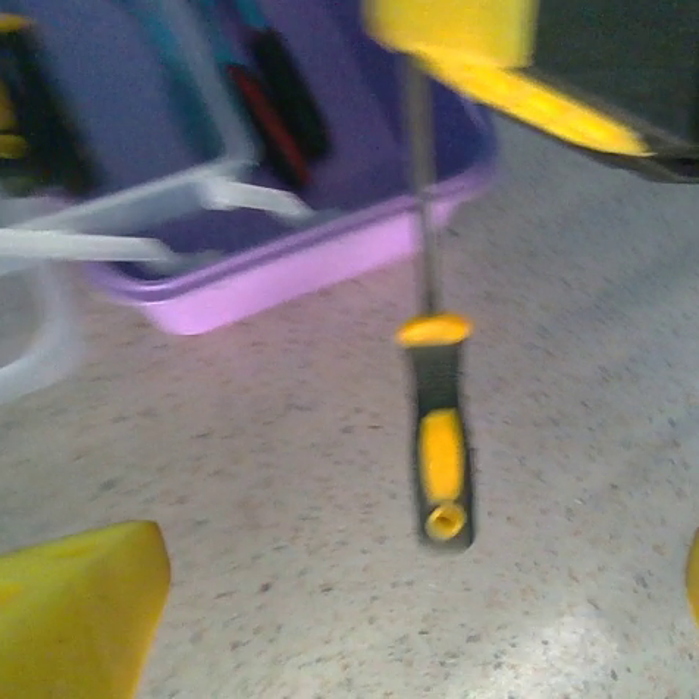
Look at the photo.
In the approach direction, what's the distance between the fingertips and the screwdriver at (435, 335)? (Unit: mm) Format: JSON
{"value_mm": 51}
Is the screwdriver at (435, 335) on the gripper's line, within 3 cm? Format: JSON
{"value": true}
